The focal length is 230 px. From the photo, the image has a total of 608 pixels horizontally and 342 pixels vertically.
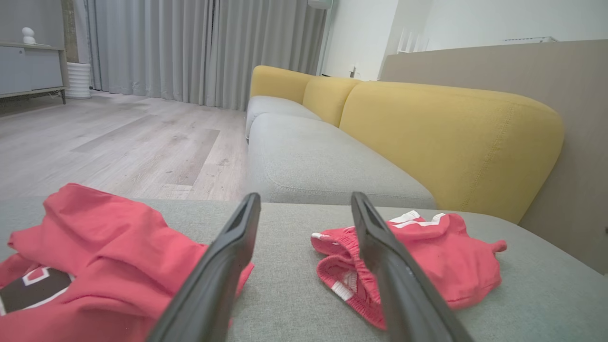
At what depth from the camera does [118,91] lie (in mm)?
2970

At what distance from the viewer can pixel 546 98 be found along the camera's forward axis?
2.445ft

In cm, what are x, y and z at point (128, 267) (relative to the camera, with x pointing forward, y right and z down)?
(16.6, -12.9, 6.3)

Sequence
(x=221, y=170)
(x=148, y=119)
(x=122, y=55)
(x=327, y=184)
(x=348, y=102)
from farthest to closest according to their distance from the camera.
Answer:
(x=122, y=55)
(x=148, y=119)
(x=348, y=102)
(x=221, y=170)
(x=327, y=184)

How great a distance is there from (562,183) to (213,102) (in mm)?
3546

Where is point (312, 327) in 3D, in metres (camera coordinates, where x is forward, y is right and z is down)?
(0.204, 0.008, 0.130)

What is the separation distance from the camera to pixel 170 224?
0.30 metres

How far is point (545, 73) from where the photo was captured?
0.75 m

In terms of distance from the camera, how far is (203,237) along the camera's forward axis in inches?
11.38

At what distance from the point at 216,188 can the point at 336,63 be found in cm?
221.8

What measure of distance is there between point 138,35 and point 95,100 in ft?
3.43

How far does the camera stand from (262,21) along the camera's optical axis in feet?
10.00

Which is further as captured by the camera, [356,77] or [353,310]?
[356,77]

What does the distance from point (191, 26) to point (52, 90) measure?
5.695ft

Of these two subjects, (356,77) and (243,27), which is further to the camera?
(243,27)

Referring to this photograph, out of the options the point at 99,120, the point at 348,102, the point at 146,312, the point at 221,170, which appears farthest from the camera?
the point at 99,120

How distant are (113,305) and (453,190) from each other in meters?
0.83

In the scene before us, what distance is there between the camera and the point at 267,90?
2.62m

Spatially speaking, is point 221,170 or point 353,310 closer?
point 353,310

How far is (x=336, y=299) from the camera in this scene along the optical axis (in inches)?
9.22

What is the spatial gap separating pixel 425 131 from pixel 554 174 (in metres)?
0.41

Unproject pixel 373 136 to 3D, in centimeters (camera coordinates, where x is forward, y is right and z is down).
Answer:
(120.0, 35.8, -23.3)

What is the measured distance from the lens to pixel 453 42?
143.6 centimetres
